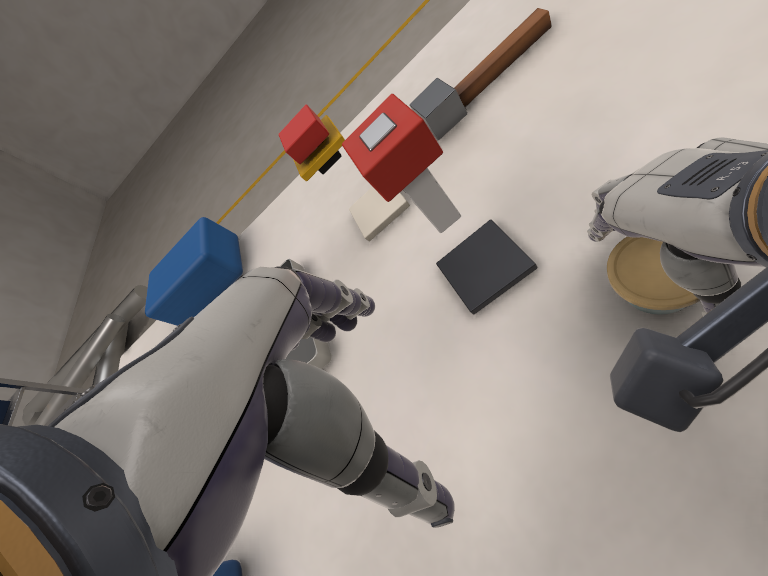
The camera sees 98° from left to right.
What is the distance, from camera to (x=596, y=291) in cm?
33.5

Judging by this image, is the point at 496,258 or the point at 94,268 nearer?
the point at 496,258

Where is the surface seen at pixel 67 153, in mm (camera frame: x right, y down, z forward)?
(-5742, -2440, 6054)

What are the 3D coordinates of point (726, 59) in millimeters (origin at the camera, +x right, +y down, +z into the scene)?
(359, -240, 350)

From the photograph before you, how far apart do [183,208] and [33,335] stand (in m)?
2.730

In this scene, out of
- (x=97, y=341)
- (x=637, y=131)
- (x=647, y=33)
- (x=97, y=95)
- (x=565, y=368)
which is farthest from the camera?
(x=97, y=95)

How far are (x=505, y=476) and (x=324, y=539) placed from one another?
23.5 centimetres

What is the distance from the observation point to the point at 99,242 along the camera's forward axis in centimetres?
572.4

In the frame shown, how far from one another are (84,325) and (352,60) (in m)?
4.584

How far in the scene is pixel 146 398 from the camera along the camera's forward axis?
67 mm

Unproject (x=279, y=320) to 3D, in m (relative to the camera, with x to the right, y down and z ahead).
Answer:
(-0.034, 0.011, 0.110)

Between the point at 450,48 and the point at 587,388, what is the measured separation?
643 mm

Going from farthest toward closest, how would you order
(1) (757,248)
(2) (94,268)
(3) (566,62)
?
(2) (94,268)
(3) (566,62)
(1) (757,248)

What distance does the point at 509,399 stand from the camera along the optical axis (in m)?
0.341

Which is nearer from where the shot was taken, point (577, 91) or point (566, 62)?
point (577, 91)

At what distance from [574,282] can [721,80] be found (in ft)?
0.841

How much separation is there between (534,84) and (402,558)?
2.041 feet

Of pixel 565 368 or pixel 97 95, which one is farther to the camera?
pixel 97 95

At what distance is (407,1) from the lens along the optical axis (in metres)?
2.695

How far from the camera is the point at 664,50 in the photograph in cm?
39.2

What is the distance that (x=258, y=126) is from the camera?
138.65 inches

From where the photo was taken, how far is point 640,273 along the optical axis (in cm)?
27.7

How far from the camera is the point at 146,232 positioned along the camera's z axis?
435.3 cm
